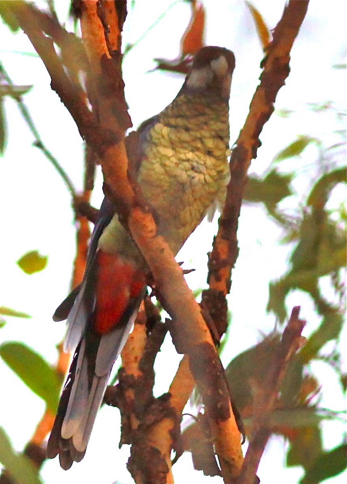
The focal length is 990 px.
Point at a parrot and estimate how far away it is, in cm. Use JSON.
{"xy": [114, 252], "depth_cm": 71.1}
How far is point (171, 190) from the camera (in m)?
0.704
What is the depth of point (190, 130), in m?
0.733
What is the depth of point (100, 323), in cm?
71.1
